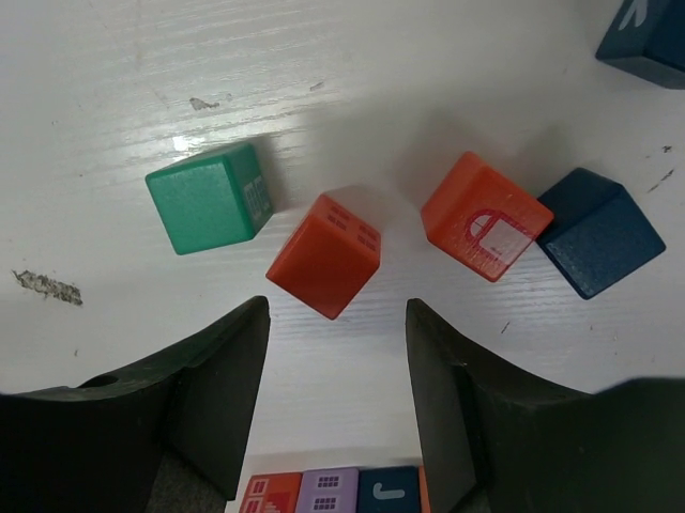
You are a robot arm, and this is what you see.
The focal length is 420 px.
If I'm looking through this camera, how far away is the teal cube located at 209,197? I need it in meters. Format: JSON
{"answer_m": 0.14}
how far the loose orange-red cube located at 323,254 from the teal cube located at 209,197
I need it in meters. Format: JSON
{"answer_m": 0.04}
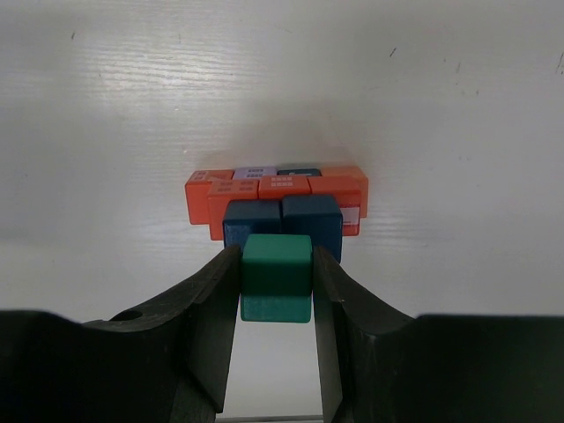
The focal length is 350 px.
If I'm looking through this camera, how far away is the teal cube located at 277,264? I need it in meters. Format: JSON
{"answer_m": 0.14}
how far the teal cube located at 277,264 from the purple cube located at 254,172
I need it in meters. Format: JSON
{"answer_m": 0.12}
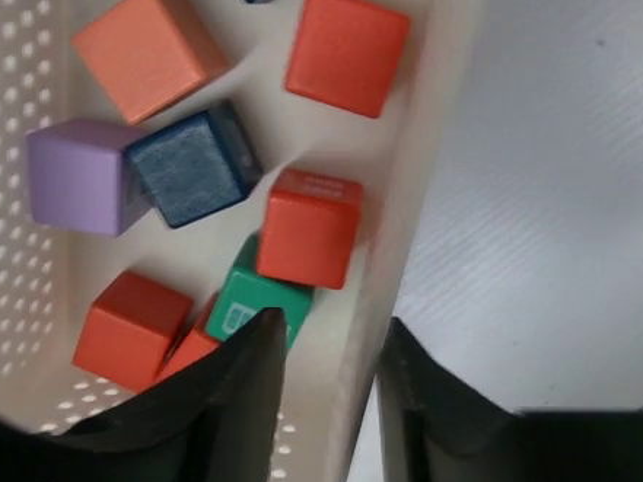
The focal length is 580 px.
If I'm looking through this camera, how far away is the spot at pixel 8,163? I need it in meters. Format: JSON
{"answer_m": 0.17}
how far the spot at pixel 200,26 from the blocks located at 309,230
I need it in meters. Format: JSON
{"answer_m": 0.07}
